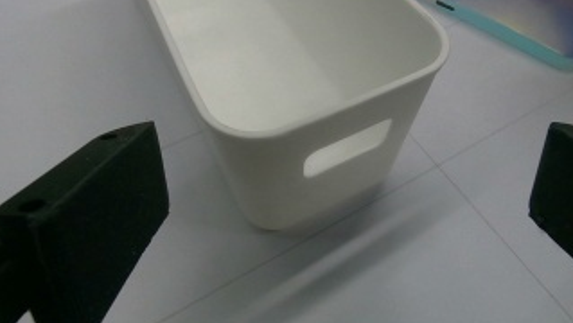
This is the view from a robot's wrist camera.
1. is the spot at pixel column 464, row 219 further away than 12 inches from cam
no
2. Please estimate how far the spot at pixel column 243, row 106 lies from the spot at pixel column 405, row 56. Answer in inches.
Around 4.5 inches.
3. How far is the spot at pixel column 563, row 69 to the spot at pixel column 282, row 54? Answer in inches.
Estimated: 7.8 inches.
